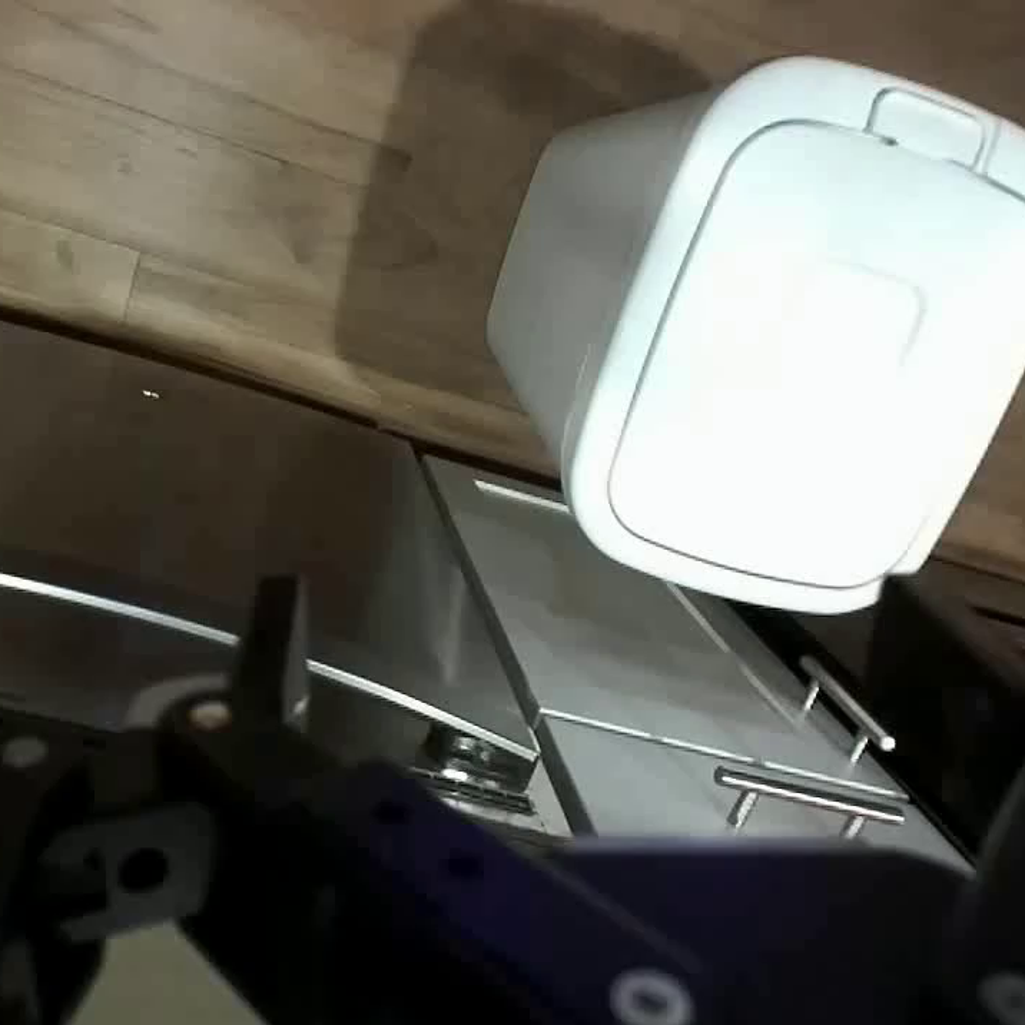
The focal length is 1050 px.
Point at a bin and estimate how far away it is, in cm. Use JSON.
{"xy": [586, 266], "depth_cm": 90.4}
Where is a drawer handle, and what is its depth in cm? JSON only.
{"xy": [809, 796], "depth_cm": 78.9}
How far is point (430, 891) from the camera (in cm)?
8.3
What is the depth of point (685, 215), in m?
0.733
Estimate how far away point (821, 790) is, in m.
0.803
